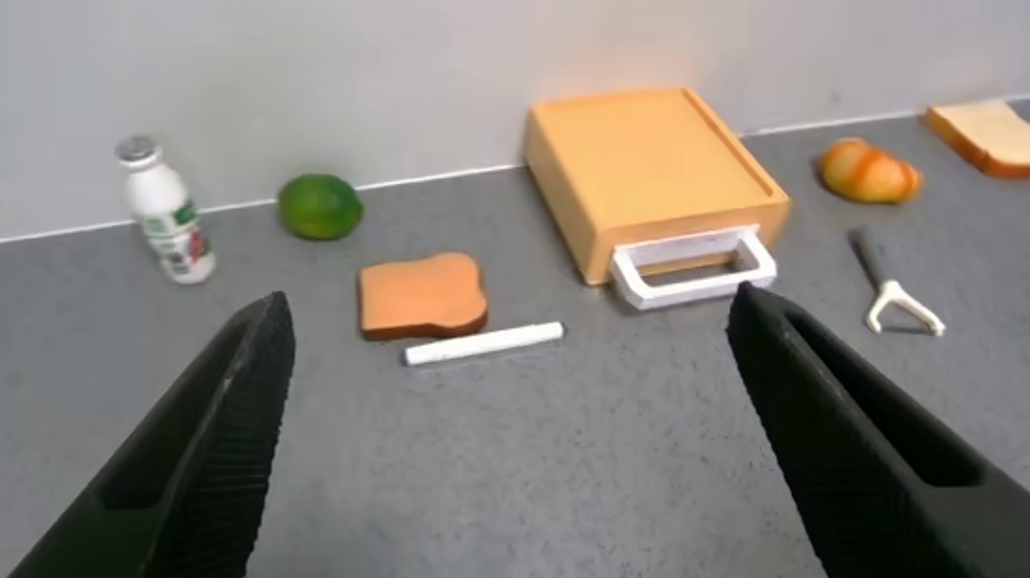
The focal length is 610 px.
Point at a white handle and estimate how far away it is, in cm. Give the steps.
Pixel: (648, 297)
Endpoints: (616, 280), (770, 255)
Span in pixels = √((770 − 616)² + (280 − 255)²) = 156 px
True span ≈ 14.9 cm
Distance from the camera = focal length × true span / span in pixels = 610 × 14.9 / 156 = 58.3 cm
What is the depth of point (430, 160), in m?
0.685
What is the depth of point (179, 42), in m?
0.535
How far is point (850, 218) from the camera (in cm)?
65.6
